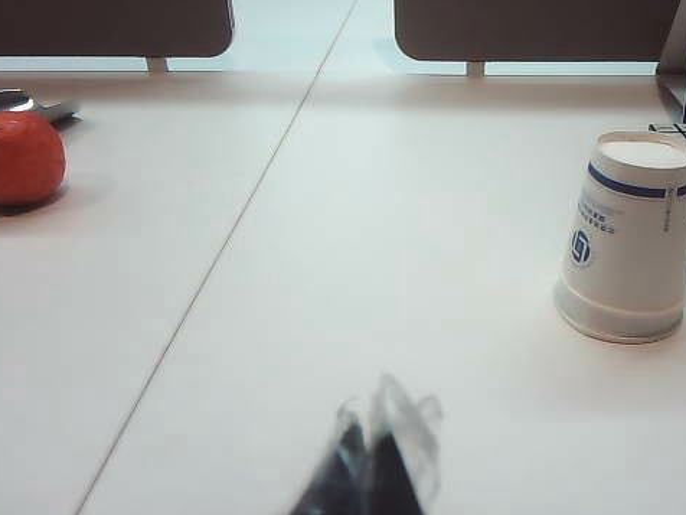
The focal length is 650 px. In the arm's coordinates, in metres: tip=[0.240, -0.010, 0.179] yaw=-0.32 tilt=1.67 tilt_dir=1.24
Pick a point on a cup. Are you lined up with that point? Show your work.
Cup: pixel (626, 235)
Where the gripper would land if lowered straight down: below the image
Error right in the image ≈ 0.108 m
Error up in the image ≈ 0.232 m
Image right, in the arm's axes = (cos(yaw), sin(yaw)) = (cos(-0.32), sin(-0.32)) = (0.949, -0.315)
Image up, in the arm's axes = (-sin(yaw), cos(yaw)) = (0.315, 0.949)
Move = error right · image right + error up · image up = 0.108 · (0.949, -0.315) + 0.232 · (0.315, 0.949) = (0.176, 0.186) m
Target = tip + move = (0.240, -0.010) + (0.176, 0.186) = (0.416, 0.176) m
Distance to move = √(0.176² + 0.186²) = 0.256 m
Lined up (within 0.02 m)? 0.256 ≥ 0.02, so no
